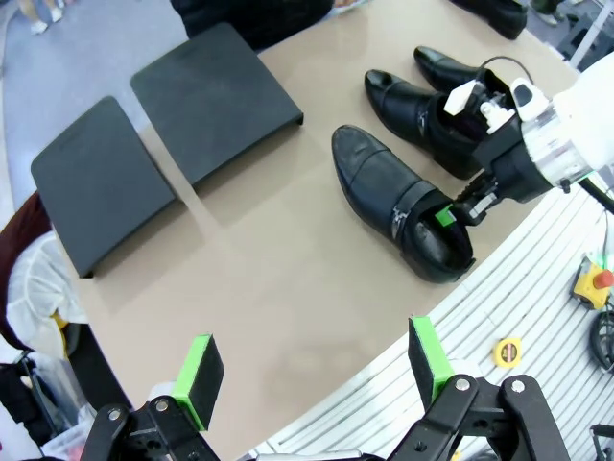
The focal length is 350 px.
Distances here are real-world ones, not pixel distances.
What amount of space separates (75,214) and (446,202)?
0.566m

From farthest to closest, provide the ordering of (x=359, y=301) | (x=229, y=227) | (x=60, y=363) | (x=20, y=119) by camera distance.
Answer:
(x=20, y=119) > (x=60, y=363) > (x=229, y=227) > (x=359, y=301)

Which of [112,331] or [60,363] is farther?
[60,363]

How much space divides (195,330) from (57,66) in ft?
9.375

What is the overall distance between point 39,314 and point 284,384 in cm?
91.6

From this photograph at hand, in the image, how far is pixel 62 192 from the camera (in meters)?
0.484

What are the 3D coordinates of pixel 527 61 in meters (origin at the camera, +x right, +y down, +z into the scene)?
(0.517, -0.413, 0.638)

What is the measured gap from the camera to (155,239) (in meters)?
0.553

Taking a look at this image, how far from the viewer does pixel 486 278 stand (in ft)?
2.102

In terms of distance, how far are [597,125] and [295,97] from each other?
51.4 centimetres

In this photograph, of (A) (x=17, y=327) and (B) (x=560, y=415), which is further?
(A) (x=17, y=327)

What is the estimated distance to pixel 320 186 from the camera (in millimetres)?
565

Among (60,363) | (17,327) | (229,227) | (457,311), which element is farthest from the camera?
(60,363)

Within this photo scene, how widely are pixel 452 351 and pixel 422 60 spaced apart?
567 millimetres

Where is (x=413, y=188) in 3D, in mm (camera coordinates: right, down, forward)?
(139, -63, 445)

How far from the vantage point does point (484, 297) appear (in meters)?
0.630

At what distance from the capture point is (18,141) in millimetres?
1859

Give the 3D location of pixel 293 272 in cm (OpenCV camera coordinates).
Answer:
(-2.3, 5.4, 52.7)

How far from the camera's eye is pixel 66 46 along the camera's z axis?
6.955 ft

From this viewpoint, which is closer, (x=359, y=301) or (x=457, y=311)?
(x=359, y=301)

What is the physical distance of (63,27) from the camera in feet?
7.322

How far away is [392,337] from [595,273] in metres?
0.495

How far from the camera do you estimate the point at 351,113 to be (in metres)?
0.604
